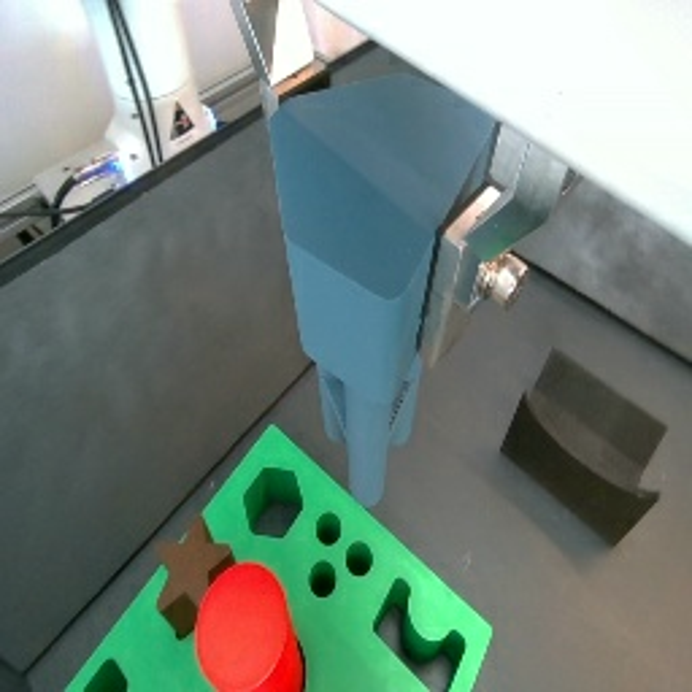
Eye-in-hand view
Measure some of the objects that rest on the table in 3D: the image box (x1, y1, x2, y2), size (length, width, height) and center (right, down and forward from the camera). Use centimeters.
dark brown curved block: [503, 351, 665, 543], [11.9, 11.0, 6.5], [24.1, 6.5, 42.5] cm

